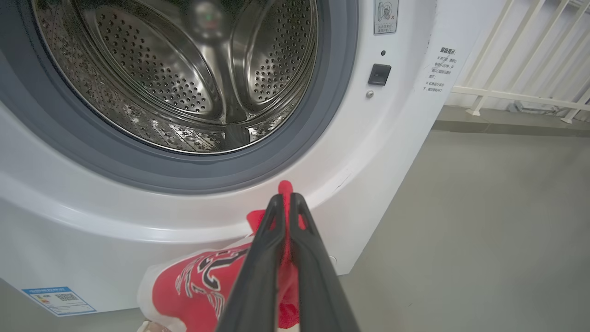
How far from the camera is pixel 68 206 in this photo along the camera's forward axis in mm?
253

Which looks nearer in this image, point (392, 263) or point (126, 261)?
point (126, 261)

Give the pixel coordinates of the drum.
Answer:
[184,83]

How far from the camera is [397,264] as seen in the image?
0.62 meters

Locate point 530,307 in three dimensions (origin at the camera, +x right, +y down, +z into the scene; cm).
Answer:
(70.7, 39.5, 62.9)

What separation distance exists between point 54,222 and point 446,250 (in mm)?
940

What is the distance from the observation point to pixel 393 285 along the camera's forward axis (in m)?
0.57

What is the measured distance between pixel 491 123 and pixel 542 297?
1.20m

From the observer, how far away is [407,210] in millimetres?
825

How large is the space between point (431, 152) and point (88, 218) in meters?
1.40

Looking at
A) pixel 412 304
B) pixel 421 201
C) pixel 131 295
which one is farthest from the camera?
pixel 421 201

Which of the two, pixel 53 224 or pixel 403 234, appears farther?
pixel 403 234

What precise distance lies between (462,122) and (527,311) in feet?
3.81

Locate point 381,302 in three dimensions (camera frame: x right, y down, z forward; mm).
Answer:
(202, 298, 524)

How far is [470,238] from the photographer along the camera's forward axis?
80.6cm

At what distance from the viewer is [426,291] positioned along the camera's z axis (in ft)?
1.91

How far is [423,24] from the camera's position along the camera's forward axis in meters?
0.24

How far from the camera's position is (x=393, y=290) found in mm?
558
